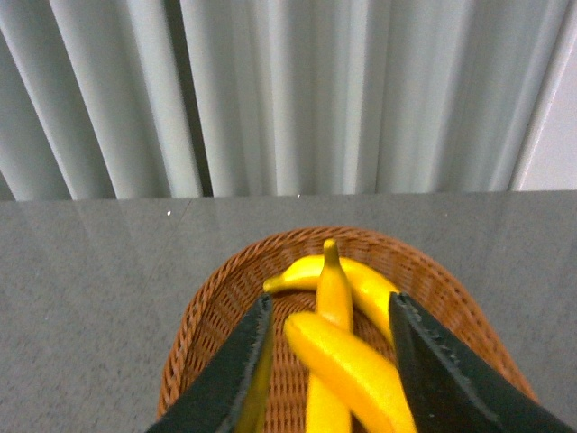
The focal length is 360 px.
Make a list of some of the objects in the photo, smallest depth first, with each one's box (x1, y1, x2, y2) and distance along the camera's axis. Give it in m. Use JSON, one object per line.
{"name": "yellow banana", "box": [284, 312, 417, 433], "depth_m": 0.239}
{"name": "yellow banana", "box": [306, 239, 353, 433], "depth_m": 0.257}
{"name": "brown wicker basket", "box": [158, 226, 536, 433], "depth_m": 0.349}
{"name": "yellow banana", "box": [263, 255, 399, 347], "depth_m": 0.352}

